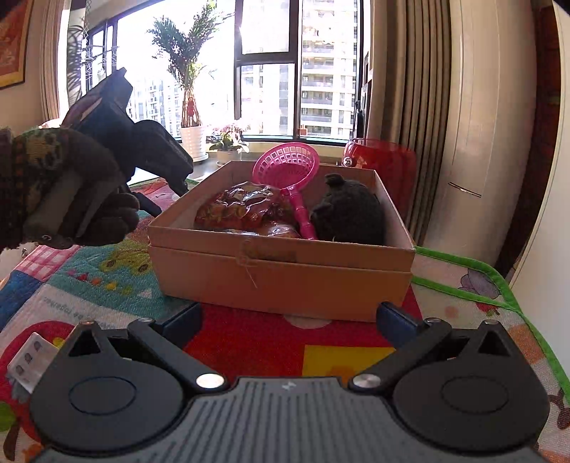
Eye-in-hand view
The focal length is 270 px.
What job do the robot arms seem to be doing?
They seem to be packing items into an open container or taking them out.
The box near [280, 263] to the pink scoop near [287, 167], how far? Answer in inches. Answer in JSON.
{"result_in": 7.1}
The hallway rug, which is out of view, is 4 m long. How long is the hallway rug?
4 m
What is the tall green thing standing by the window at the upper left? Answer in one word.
Plant
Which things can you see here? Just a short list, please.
Open box, pink scoop, wrapped packet, dark round item, colourful cloth, robot grippers, plants, curtains
